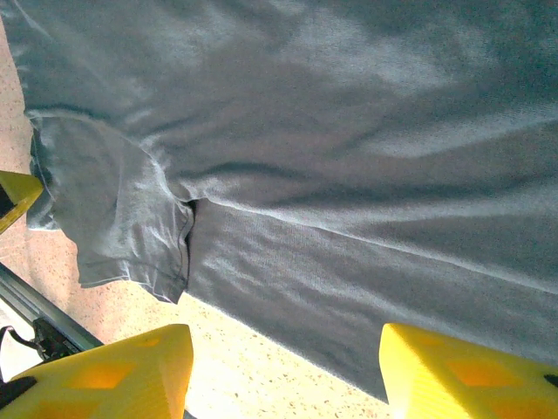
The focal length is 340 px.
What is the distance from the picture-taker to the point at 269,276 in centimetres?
24.5

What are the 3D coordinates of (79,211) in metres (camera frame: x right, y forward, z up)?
(-0.216, 0.366, 0.001)

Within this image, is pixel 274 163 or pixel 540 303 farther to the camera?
pixel 274 163

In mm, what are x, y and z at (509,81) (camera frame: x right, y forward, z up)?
(99, 146, 57)

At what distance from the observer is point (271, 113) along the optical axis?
0.695 feet

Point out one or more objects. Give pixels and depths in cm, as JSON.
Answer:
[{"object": "sleeve", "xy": [114, 227], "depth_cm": 33.6}]

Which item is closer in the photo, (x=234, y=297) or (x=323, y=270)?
(x=323, y=270)

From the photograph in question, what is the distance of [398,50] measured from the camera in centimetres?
16.6

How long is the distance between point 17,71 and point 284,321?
1.280 feet

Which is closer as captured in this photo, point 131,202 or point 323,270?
point 323,270

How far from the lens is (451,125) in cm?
16.2

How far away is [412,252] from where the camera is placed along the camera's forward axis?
0.610 feet

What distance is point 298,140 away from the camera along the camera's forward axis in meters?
0.21

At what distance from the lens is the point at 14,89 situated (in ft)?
1.25

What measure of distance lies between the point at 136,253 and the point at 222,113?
17.3 cm

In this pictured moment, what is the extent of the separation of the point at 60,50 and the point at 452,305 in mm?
382

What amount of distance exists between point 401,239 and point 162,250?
207mm

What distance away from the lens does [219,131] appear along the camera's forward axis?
0.24 metres
